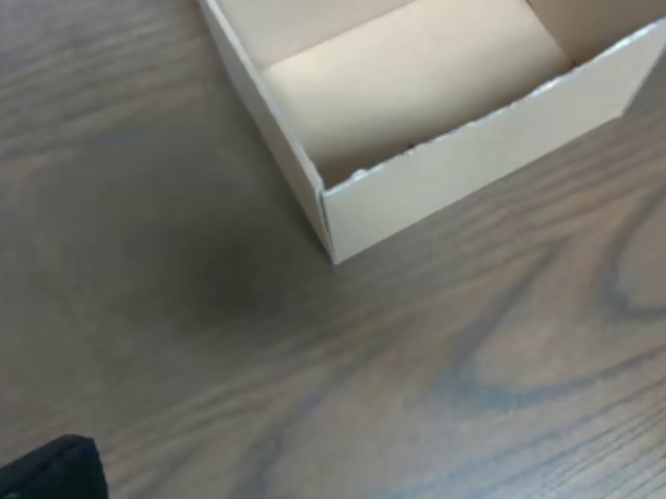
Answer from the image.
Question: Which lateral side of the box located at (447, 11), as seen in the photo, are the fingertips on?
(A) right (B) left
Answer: B

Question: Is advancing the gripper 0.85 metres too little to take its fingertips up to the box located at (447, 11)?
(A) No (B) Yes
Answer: A

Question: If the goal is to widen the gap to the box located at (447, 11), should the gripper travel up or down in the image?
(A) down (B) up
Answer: A

